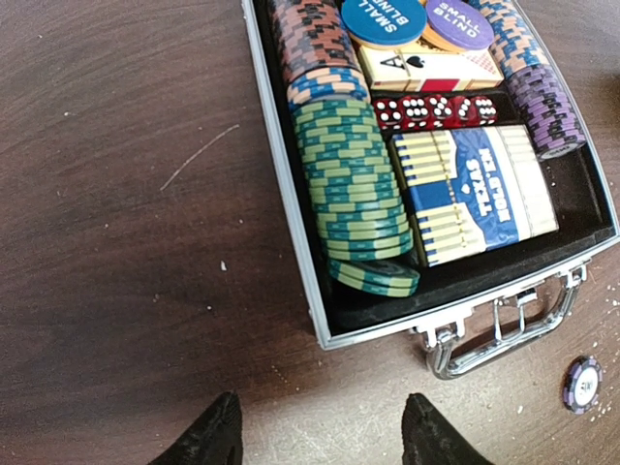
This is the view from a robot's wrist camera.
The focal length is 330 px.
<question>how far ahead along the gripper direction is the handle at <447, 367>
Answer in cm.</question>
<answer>about 4.4 centimetres</answer>
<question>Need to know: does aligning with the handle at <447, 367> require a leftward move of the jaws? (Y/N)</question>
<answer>N</answer>
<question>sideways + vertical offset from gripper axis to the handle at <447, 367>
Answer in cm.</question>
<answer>right: 6.2 centimetres; down: 2.9 centimetres</answer>
